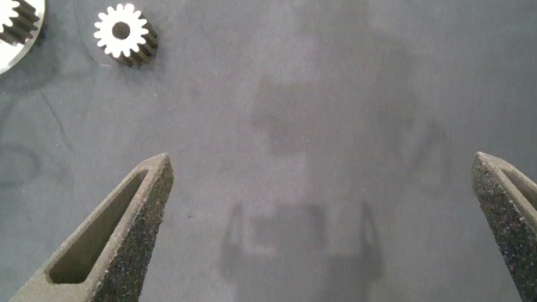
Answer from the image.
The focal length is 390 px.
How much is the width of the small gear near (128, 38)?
41 mm

